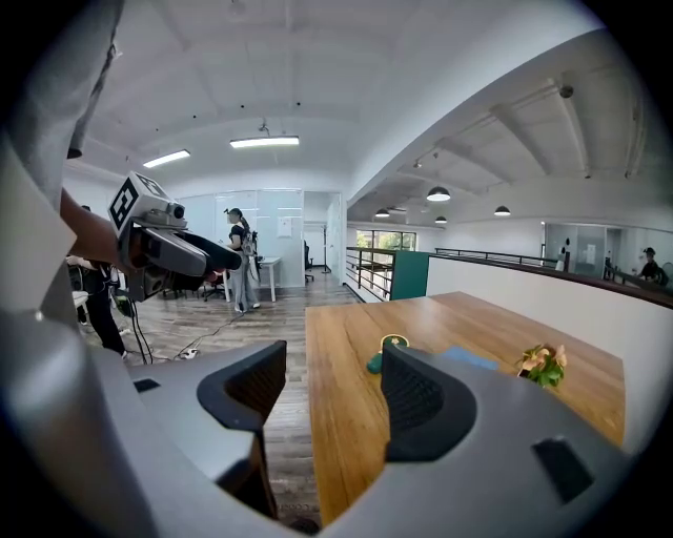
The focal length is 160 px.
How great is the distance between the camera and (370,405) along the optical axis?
254mm

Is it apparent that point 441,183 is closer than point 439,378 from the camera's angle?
No

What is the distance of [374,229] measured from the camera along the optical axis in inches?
222.74

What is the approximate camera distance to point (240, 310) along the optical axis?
236.5 centimetres

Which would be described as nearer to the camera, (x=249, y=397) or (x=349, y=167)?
(x=249, y=397)

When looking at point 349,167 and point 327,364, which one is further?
point 349,167

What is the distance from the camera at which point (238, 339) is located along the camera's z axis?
159.4 centimetres

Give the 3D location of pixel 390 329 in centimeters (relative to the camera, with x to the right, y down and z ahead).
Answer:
(19.7, 23.5, 54.5)

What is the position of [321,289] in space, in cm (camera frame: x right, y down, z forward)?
(-37.8, 57.3, 376.6)

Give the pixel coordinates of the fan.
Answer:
(392,340)

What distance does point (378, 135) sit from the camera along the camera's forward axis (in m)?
2.058

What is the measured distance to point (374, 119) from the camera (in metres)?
2.032

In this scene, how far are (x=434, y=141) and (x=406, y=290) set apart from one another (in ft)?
5.326

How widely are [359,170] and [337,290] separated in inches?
106.88

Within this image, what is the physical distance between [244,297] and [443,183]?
6.568 m

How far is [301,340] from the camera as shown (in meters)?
1.683

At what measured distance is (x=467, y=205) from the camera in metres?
5.047

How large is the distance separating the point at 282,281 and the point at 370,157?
3295 mm
